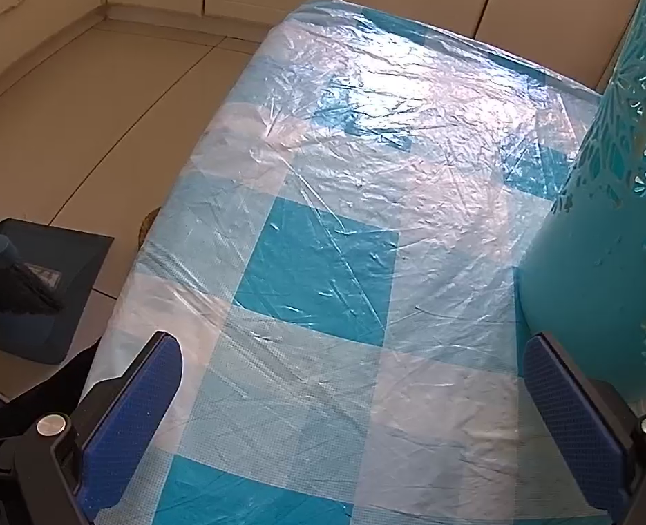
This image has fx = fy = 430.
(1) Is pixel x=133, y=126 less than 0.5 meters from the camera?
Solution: nope
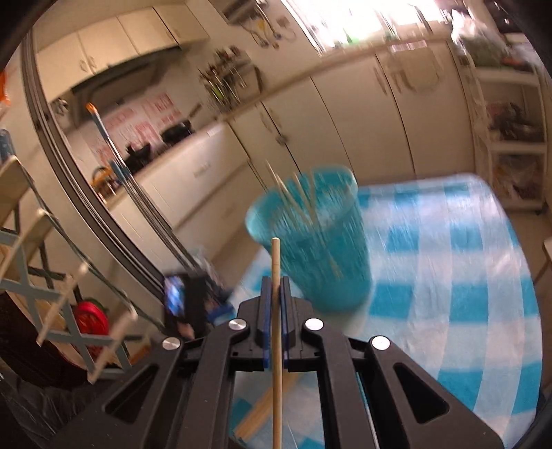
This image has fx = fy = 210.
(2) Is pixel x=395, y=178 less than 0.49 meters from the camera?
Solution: nope
